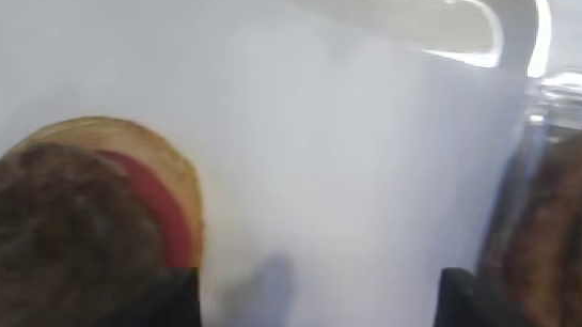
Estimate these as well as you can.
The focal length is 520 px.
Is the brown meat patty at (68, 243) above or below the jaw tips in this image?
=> above
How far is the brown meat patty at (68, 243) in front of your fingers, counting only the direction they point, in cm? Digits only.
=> 7.4
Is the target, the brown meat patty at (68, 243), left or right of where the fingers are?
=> left
